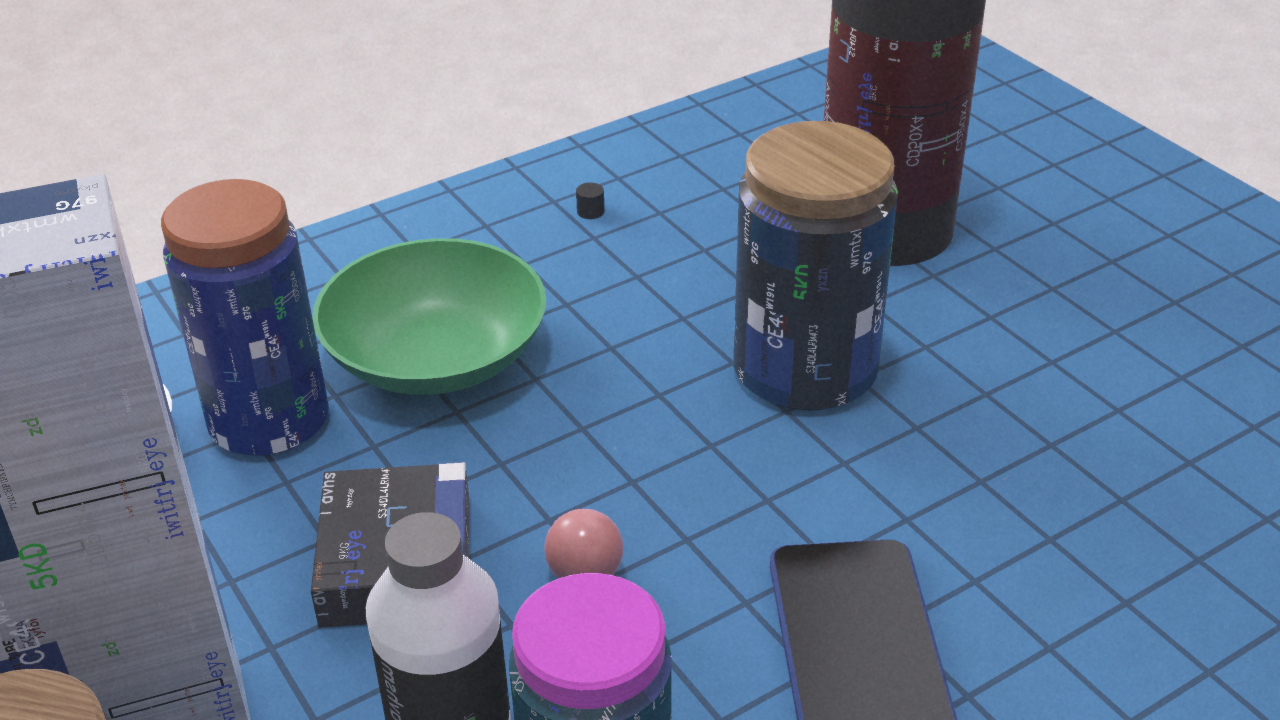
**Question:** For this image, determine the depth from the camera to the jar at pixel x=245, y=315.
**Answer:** 77.1 centimeters

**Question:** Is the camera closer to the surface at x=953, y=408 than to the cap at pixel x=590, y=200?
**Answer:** Yes

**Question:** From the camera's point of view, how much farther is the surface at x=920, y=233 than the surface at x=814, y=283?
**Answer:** 15.5 centimeters

